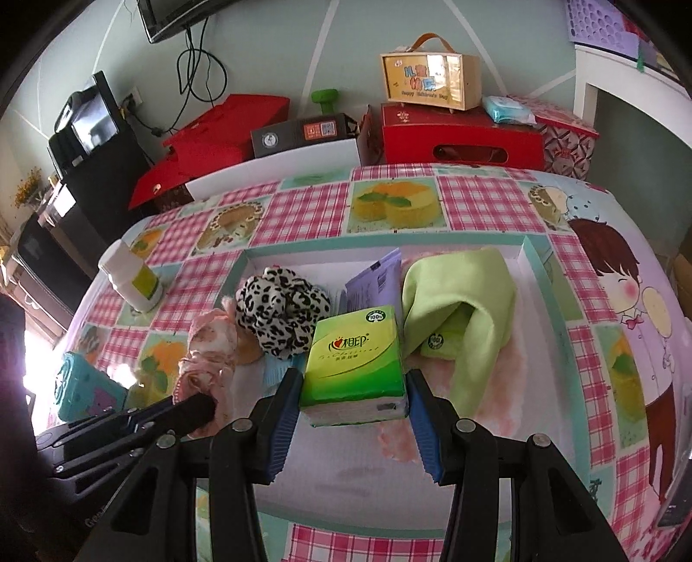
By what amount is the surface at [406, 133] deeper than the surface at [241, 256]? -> Taking the surface at [241, 256] as the reference, the surface at [406, 133] is farther away by 14.3 cm.
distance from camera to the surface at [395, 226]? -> The surface at [395, 226] is at a depth of 28.9 cm.
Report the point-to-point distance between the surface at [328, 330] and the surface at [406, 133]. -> distance from the surface at [328, 330] to the surface at [406, 133] is roughly 43.6 cm
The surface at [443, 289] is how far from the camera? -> The camera sees the surface at [443, 289] at a depth of 12.8 cm.
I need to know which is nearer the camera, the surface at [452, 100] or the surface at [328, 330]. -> The surface at [452, 100] and the surface at [328, 330] differ in depth, and the closer of them is the surface at [328, 330].
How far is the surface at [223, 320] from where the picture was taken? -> Seen from the camera, the surface at [223, 320] lies at a depth of 16.7 cm.
